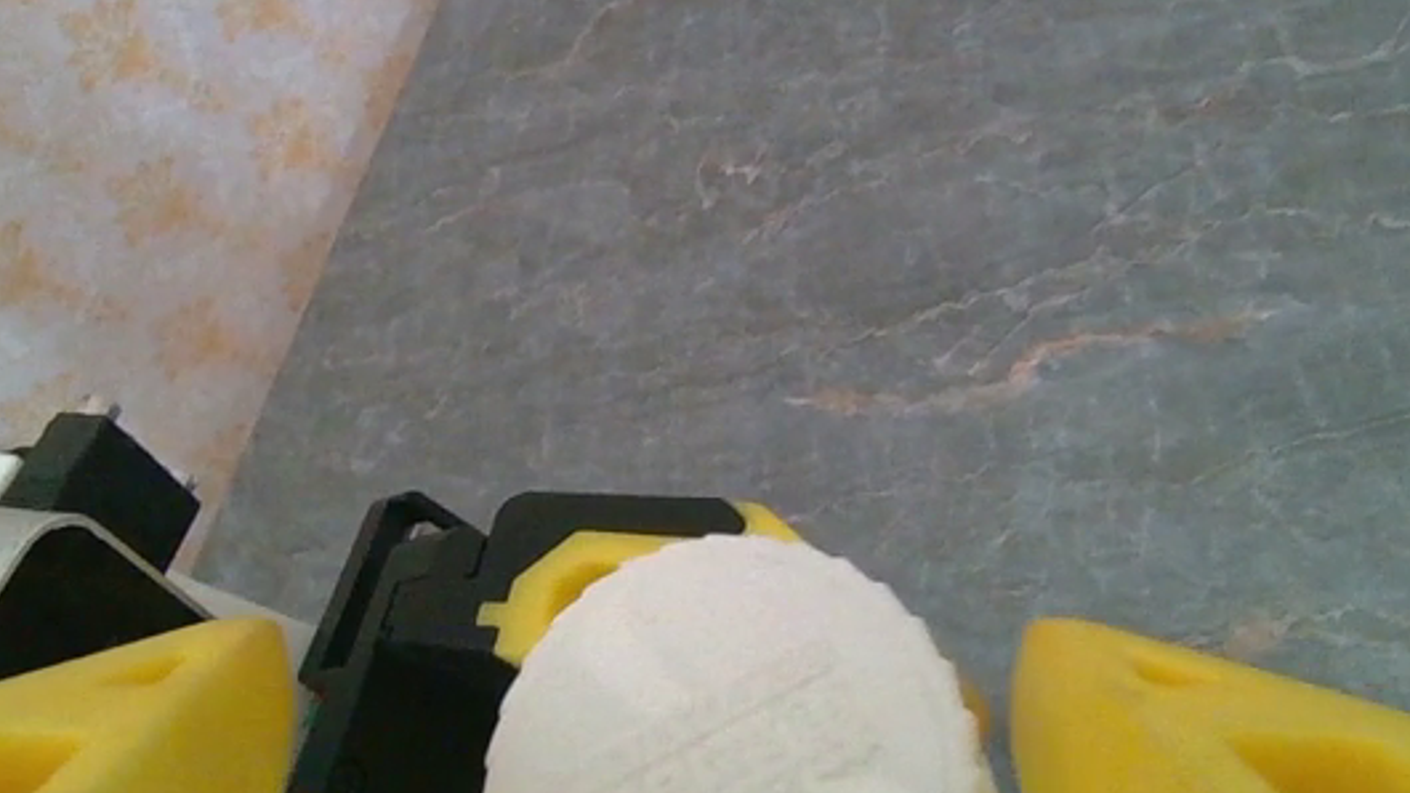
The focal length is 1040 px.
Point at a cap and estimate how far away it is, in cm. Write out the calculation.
Position in the image: (732, 738)
Endpoints: (496, 729), (977, 729)
Span in the image = 977 - 496 = 481 px
Real span ≈ 4.0 cm
Distance = focal length * real span / span in the image = 1040 * 4.0 / 481 = 8.6 cm
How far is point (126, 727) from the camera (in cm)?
6.9
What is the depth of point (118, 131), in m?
0.617
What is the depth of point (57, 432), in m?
0.132
